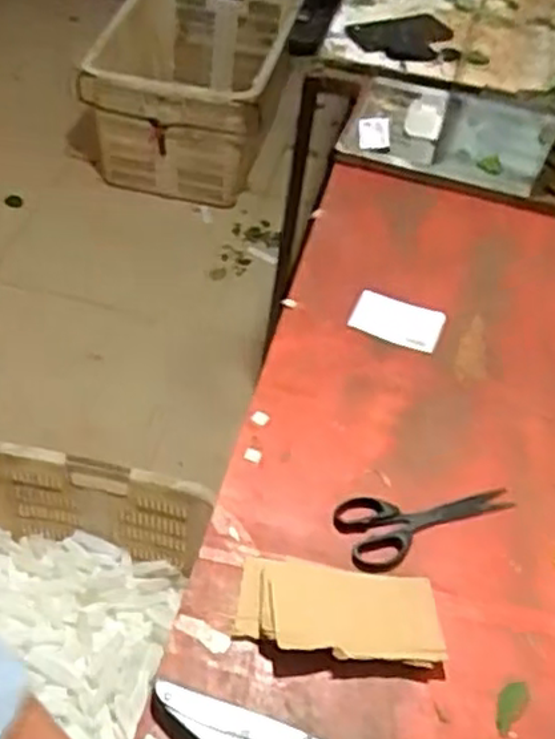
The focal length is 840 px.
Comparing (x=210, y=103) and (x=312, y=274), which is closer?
(x=312, y=274)

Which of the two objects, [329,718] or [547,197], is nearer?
[329,718]

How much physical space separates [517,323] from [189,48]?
2.066 m

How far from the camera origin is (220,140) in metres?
2.209

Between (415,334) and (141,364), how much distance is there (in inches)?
44.93

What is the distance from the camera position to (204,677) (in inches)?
26.33

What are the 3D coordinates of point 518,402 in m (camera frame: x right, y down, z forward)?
(0.250, 0.037, 0.912)

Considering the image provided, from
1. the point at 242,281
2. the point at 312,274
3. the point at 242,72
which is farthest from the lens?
the point at 242,72

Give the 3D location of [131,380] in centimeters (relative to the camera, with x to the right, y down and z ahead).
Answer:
(-35.3, 2.8, 199.5)

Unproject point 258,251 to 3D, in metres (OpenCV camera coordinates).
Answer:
(-0.055, -0.313, 2.306)

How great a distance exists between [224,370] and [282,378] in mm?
1152

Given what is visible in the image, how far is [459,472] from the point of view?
2.742 ft

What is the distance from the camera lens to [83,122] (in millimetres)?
2280

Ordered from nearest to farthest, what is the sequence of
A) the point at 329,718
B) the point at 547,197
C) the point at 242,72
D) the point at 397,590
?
1. the point at 329,718
2. the point at 397,590
3. the point at 547,197
4. the point at 242,72

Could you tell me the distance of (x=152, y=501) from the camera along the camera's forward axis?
1.367m

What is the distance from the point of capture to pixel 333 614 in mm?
691

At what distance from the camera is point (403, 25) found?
4.982 ft

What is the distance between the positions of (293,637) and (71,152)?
80.04 inches

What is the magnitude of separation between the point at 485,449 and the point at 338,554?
19.9 centimetres

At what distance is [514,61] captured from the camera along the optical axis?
4.840ft

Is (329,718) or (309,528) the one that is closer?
(329,718)

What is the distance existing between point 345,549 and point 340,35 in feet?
3.089

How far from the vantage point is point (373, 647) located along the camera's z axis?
67.6 cm
